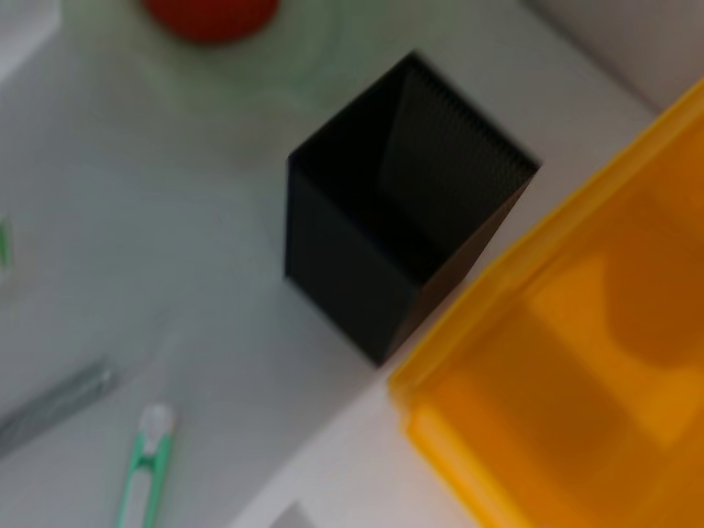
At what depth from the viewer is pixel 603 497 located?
32.7cm

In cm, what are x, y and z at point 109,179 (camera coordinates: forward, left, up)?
(36.2, 13.5, 4.6)

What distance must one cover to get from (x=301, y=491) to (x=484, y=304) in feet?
0.456

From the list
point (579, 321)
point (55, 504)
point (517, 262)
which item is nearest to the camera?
point (517, 262)

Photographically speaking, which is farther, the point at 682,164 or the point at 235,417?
the point at 682,164

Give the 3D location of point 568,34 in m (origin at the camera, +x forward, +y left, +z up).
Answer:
(0.434, -0.135, 0.149)

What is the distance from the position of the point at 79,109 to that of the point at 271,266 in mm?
141

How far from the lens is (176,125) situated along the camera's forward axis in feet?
1.239

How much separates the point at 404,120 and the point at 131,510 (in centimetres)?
21.5

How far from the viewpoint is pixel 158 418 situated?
31.9 cm

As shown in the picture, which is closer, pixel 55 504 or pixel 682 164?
pixel 55 504

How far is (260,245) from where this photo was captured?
0.358 m

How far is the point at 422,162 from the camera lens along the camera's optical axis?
0.315 meters

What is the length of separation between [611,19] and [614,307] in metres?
0.181

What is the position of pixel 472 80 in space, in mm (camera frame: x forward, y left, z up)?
(412, -69, 114)

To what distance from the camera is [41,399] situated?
12.46 inches

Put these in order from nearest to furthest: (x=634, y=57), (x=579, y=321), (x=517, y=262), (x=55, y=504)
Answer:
(x=517, y=262)
(x=55, y=504)
(x=579, y=321)
(x=634, y=57)

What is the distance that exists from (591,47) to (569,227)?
238 millimetres

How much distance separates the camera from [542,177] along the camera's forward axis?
394 mm

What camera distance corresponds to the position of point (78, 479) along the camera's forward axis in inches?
12.01

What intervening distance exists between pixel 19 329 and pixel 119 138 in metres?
0.115

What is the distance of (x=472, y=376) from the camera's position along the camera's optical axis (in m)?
0.343
